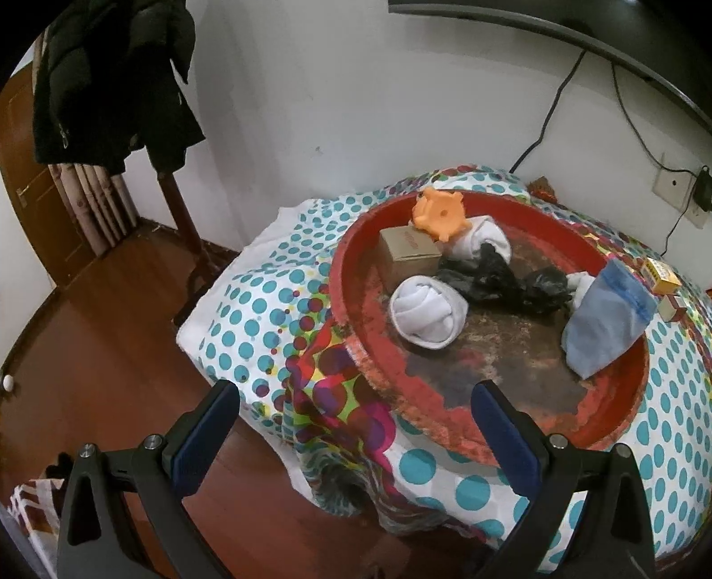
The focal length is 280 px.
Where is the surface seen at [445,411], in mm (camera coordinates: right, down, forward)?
(62, 84, 171)

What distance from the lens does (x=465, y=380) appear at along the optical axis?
0.614ft

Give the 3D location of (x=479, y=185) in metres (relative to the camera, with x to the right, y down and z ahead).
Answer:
(0.190, -0.162, 0.376)

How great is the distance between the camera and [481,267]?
0.690 feet

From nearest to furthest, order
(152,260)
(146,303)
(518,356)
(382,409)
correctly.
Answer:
(382,409), (518,356), (146,303), (152,260)

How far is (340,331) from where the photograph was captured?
0.177 metres

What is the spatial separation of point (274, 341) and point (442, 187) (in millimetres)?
341

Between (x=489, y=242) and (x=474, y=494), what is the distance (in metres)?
0.205

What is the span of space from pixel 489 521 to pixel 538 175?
527 mm

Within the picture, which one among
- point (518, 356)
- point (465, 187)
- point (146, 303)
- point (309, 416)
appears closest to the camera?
point (518, 356)

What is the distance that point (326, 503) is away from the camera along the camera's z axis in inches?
16.08

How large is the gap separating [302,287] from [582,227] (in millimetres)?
475

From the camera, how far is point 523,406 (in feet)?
0.543

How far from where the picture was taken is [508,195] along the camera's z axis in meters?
0.362

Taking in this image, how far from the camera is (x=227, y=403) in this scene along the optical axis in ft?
0.292

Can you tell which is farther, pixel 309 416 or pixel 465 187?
pixel 465 187

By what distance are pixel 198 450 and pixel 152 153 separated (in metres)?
0.780

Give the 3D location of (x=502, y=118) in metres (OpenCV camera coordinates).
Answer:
(0.259, -0.308, 0.371)

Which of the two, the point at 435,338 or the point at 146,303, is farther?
the point at 146,303

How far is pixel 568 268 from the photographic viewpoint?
0.890ft

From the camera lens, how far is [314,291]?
0.406m

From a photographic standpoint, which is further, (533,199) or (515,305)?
(533,199)

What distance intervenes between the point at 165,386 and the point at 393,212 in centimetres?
105.3
